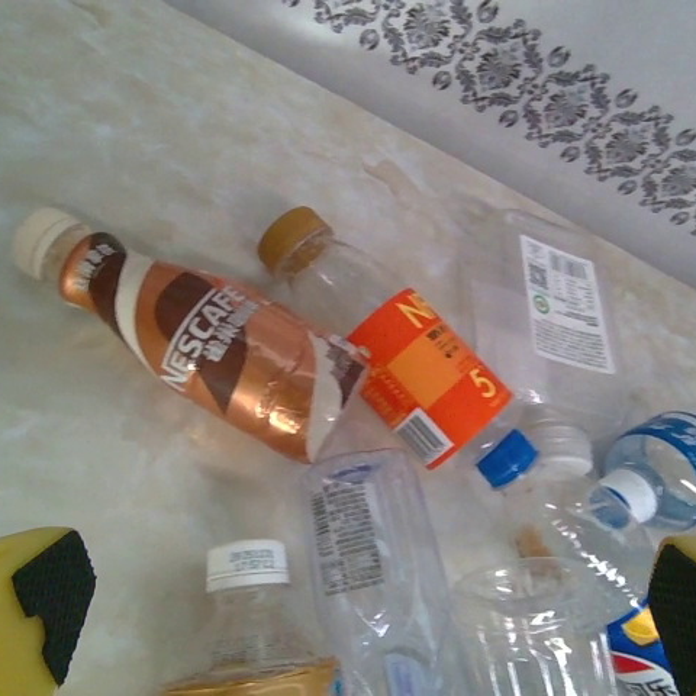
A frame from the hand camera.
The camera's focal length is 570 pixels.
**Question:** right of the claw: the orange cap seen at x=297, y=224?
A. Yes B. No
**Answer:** B

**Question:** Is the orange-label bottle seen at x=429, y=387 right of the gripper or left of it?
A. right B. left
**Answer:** A

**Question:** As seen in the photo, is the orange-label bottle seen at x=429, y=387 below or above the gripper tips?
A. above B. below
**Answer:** A

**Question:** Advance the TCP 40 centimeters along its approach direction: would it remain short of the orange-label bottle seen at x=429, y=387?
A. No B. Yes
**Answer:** A

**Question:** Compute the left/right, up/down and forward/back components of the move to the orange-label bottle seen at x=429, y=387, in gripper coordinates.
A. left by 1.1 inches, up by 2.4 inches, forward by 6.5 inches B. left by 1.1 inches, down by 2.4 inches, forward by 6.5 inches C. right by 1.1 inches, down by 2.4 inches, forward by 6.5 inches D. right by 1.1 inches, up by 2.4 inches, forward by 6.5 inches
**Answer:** C

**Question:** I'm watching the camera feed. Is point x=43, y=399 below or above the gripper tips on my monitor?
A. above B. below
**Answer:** A

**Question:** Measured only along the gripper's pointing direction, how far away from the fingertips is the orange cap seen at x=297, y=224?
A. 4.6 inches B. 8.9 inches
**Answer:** B

